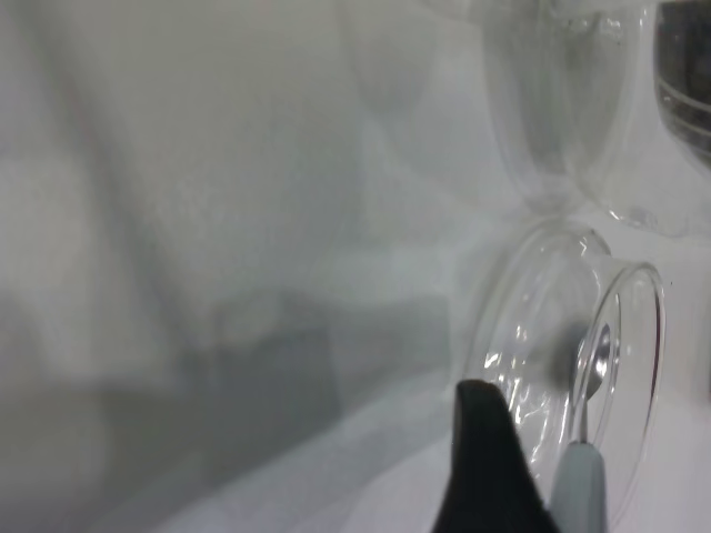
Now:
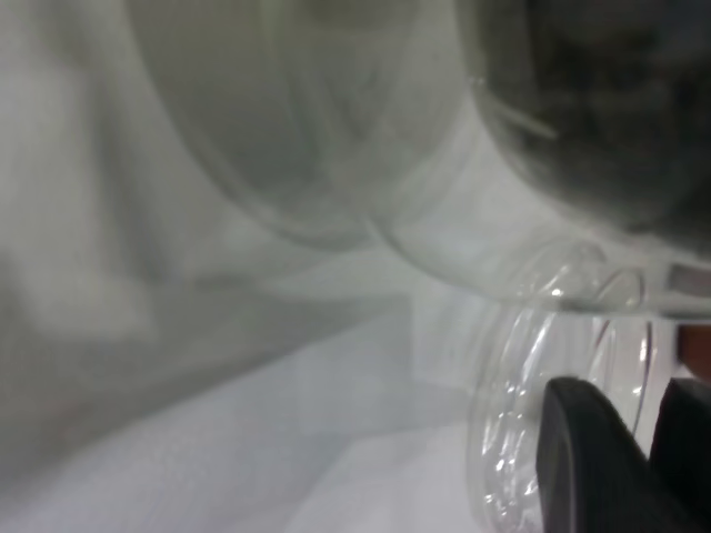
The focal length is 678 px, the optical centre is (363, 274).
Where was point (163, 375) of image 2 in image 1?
[464, 279]
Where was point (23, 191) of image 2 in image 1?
[433, 147]
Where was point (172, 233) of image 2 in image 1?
[477, 188]
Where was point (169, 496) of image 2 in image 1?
[457, 362]
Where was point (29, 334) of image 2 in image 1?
[423, 231]
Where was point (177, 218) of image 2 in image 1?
[480, 179]
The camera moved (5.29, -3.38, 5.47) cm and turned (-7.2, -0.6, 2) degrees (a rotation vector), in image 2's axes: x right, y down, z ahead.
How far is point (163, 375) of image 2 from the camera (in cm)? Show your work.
Same point in image 1: (464, 279)
Lens distortion: small
With the camera's turn undone = (464, 279) rotated by (7.2, 0.6, -2) degrees = (471, 190)
Parallax in x = 471 - 163 = 308 px
Pixels from centre = 471 - 363 = 108 px
Depth = (focal length * move right - pixels from centre * move ahead) / parallax = (678 * 5.29 - 108 * 5.47) / 308 = (3586.62 - 590.76) / 308 = 2995.86 / 308 = 9.7 cm
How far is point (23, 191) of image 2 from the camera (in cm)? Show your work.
Same point in image 1: (433, 147)
Lens distortion: small
With the camera's turn undone = (433, 147) rotated by (7.2, 0.6, -2) degrees = (436, 53)
Parallax in x = 436 - 23 = 413 px
Pixels from centre = 436 - 363 = 73 px
Depth = (focal length * move right - pixels from centre * move ahead) / parallax = (678 * 5.29 - 73 * 5.47) / 413 = (3586.62 - 399.31) / 413 = 3187.31 / 413 = 7.7 cm
